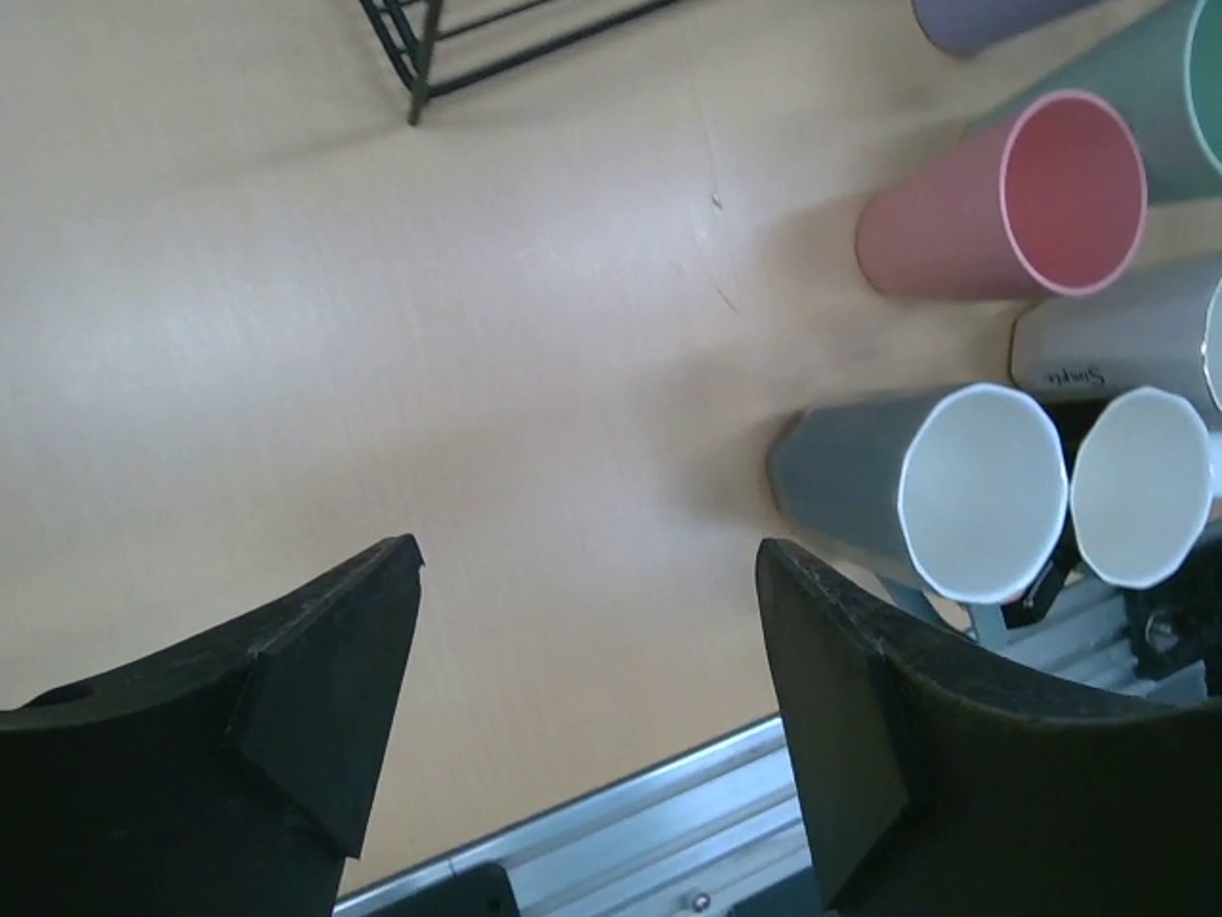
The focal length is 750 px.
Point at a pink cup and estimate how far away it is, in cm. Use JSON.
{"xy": [1033, 209], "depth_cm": 33.5}
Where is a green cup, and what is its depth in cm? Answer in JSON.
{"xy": [1156, 67], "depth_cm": 28.1}
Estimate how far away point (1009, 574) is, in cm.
29.1
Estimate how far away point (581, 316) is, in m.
0.33
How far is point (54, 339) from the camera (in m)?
0.27
